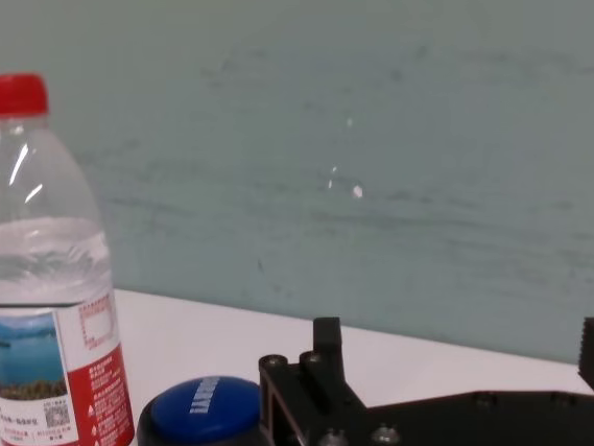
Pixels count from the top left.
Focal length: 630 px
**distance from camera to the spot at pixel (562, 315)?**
Its depth is about 46.4cm.

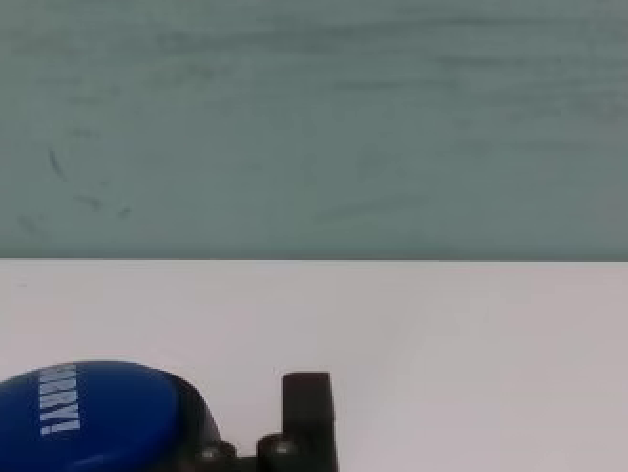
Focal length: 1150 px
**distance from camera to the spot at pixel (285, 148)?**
Its depth is about 50.2cm.

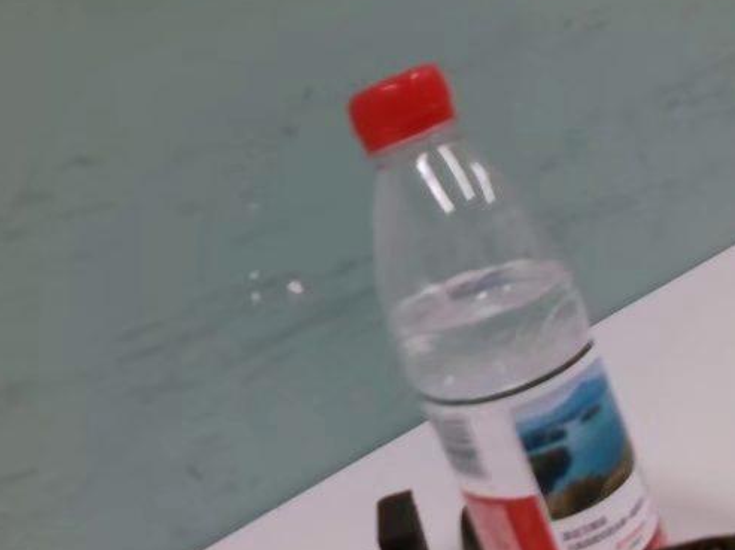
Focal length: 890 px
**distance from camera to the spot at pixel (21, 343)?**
Its depth is about 49.9cm.

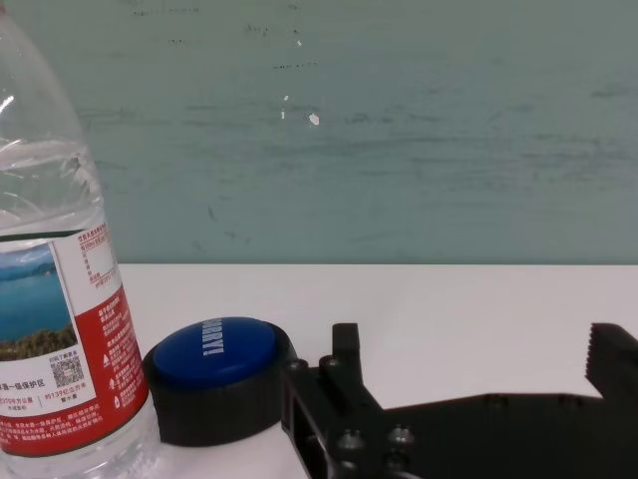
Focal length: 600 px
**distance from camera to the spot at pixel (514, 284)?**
Its depth is about 44.1cm.

